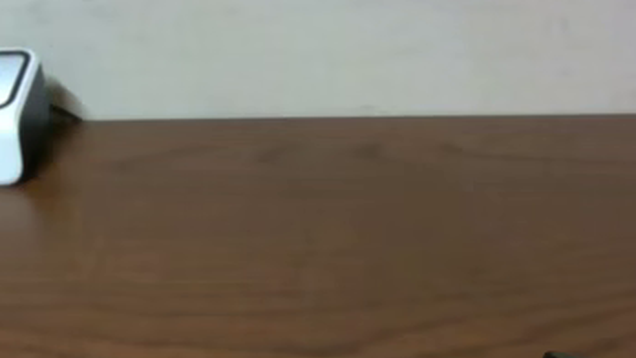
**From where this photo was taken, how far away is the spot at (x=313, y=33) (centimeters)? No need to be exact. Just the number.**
57

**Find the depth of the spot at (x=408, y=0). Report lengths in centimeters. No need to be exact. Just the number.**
57

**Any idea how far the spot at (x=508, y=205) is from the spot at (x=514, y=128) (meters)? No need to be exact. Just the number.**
0.15

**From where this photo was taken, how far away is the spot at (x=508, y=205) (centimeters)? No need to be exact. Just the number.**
47

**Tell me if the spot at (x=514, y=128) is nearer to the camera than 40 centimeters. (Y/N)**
N

